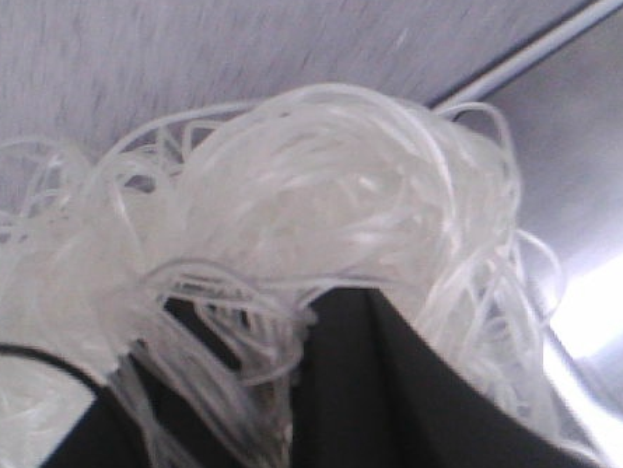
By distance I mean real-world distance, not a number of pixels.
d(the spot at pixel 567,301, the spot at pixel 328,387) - 0.212 metres
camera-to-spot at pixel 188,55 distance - 0.319 metres
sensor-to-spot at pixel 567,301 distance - 0.279 metres
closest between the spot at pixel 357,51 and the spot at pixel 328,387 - The spot at pixel 328,387
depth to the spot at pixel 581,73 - 0.296 metres
